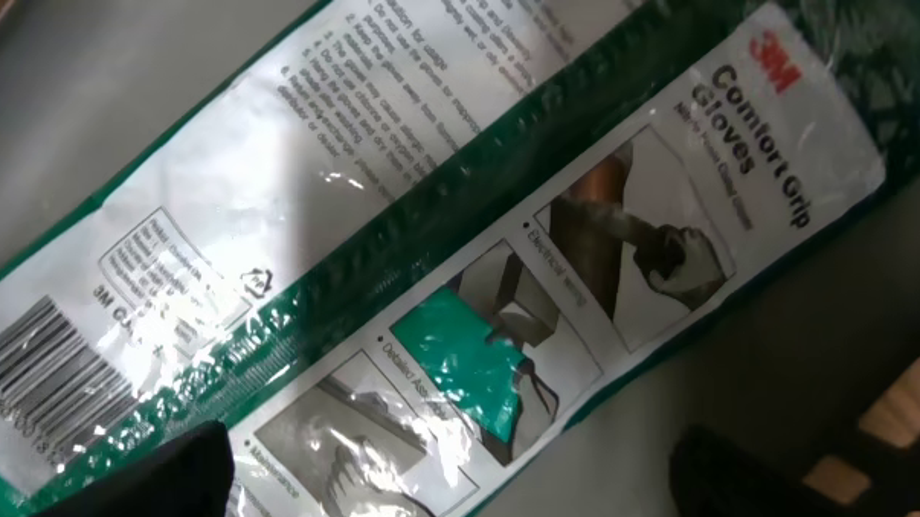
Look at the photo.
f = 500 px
[request] Which side of the jaws is the white barcode label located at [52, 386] on in the picture, left or right?
[reply] left
[request] which direction should the gripper slide sideways so it gets farther from the packet?
[reply] right
[request] Ignoring left and right, is the packet up or down from the white barcode label in the picture?
[reply] up
